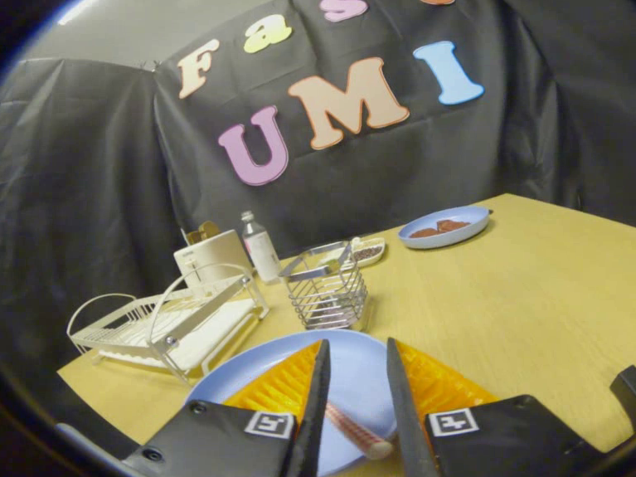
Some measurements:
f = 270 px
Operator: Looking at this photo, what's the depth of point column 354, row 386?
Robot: 19 centimetres
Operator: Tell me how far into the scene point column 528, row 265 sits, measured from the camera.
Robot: 27 centimetres
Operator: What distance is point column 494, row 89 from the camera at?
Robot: 59 centimetres
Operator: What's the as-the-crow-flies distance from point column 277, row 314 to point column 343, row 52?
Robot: 99 centimetres
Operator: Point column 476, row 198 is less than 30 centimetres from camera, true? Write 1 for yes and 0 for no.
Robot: 0
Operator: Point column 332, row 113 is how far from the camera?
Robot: 85 centimetres
